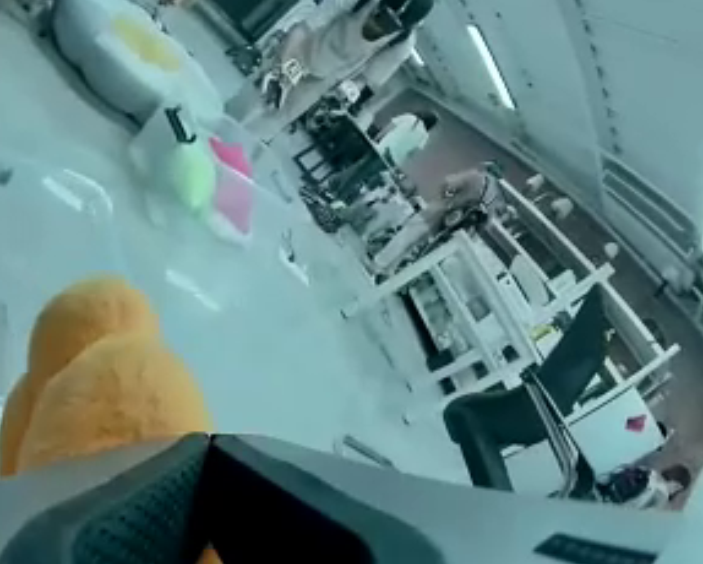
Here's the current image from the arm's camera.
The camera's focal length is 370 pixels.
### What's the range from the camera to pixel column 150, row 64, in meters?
1.057 meters

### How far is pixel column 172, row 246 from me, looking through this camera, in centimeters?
99.3 centimeters

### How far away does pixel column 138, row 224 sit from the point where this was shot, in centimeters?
89.2 centimeters

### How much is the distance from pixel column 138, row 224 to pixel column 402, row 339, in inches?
106.4 inches

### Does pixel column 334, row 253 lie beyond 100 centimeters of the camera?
Yes

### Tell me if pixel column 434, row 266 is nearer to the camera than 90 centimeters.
No

